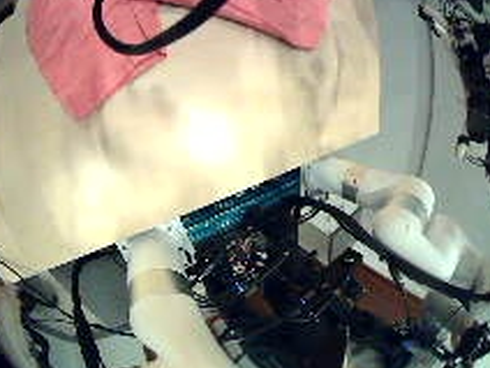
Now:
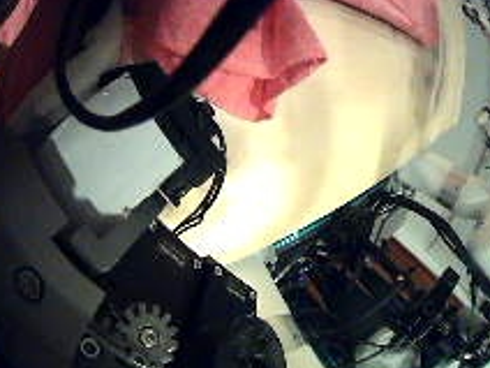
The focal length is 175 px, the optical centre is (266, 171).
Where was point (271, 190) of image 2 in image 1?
[164, 169]
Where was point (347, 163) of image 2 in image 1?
[225, 156]
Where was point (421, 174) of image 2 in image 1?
[324, 175]
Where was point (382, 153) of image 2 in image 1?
[263, 152]
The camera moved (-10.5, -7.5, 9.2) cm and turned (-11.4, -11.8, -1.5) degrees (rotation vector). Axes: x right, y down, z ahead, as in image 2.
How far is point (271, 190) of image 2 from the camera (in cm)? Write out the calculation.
Match in image 1: (164, 169)
Lens distortion: too large to triangulate
Estimated depth: about 16.7 cm
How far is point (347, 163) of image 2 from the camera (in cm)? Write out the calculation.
Match in image 1: (225, 156)
Lens distortion: too large to triangulate
Estimated depth: about 19.8 cm
